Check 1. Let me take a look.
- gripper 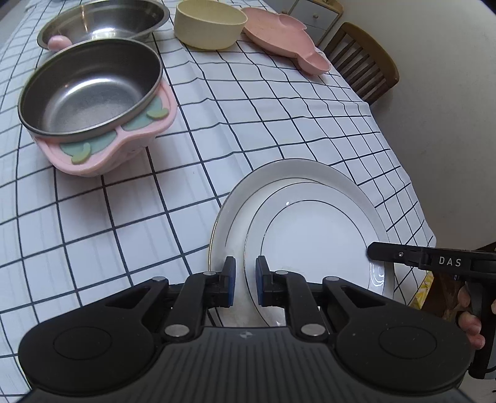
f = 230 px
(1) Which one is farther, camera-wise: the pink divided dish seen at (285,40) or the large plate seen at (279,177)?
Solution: It's the pink divided dish.
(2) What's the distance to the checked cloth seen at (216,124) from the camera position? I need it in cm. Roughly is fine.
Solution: The camera is 24 centimetres from the checked cloth seen at (216,124).
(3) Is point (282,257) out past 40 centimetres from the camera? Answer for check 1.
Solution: no
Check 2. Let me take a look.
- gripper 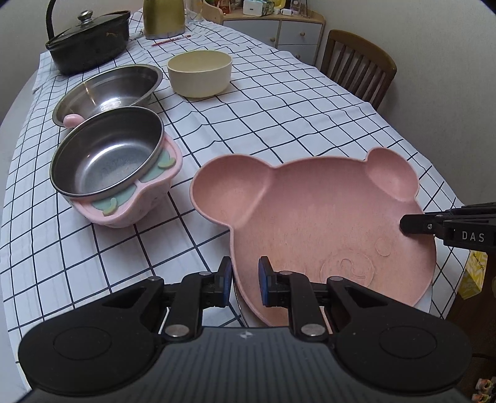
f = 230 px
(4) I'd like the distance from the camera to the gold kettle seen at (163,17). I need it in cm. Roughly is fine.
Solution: Close to 51 centimetres.
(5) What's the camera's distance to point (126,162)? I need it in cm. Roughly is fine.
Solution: That's 23 centimetres.
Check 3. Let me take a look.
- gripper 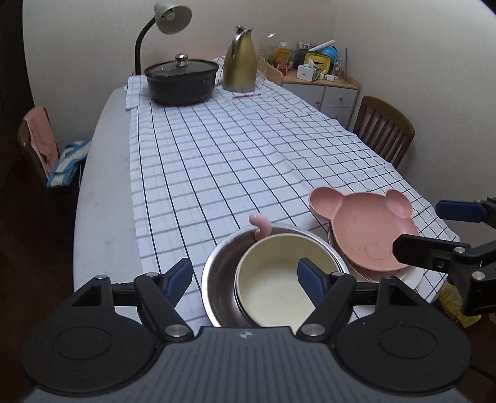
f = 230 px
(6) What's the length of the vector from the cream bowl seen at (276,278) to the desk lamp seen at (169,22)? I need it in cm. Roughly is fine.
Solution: Best guess: 93 centimetres.
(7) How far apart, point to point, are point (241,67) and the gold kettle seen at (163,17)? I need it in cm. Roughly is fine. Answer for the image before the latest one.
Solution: The distance is about 40 centimetres.
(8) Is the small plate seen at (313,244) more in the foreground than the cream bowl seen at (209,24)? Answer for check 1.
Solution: yes
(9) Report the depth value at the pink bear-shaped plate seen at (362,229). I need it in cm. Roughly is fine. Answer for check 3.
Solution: The pink bear-shaped plate seen at (362,229) sits about 37 centimetres away.
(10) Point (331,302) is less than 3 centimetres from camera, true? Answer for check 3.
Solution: no
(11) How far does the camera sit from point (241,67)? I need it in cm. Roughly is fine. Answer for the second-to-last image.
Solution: It's roughly 44 centimetres from the lens.
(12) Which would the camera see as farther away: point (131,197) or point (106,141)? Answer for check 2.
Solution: Point (106,141), it's more distant.
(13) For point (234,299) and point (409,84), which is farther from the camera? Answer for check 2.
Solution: Probably point (409,84).
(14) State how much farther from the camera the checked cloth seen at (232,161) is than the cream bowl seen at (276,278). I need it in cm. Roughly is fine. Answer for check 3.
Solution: Estimated 24 centimetres.
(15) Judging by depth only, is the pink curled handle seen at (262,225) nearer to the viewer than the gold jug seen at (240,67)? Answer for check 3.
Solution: yes
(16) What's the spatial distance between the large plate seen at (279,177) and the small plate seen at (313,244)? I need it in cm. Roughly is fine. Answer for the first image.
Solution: Around 7 centimetres, point to point.
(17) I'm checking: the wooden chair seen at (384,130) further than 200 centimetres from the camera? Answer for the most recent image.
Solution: no
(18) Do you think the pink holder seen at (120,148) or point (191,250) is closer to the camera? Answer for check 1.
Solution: Should be the pink holder seen at (120,148).
